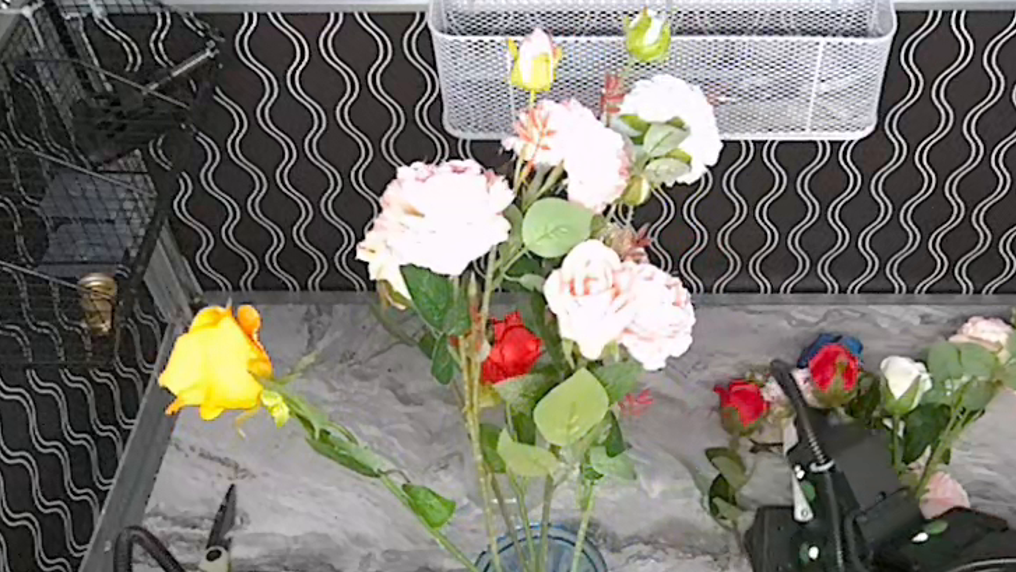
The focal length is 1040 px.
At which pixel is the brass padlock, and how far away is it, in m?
(99, 287), 0.834 m
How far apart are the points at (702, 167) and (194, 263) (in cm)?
77.9
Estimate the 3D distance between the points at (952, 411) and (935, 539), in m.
0.420
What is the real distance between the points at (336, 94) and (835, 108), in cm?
50.5
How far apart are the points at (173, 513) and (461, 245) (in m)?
0.611
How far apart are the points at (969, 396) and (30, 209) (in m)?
0.919
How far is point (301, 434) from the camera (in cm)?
64.8
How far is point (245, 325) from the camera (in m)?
0.644
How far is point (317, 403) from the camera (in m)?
1.143
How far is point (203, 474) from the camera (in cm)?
106.7
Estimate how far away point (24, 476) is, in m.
0.956
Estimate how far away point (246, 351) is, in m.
0.634
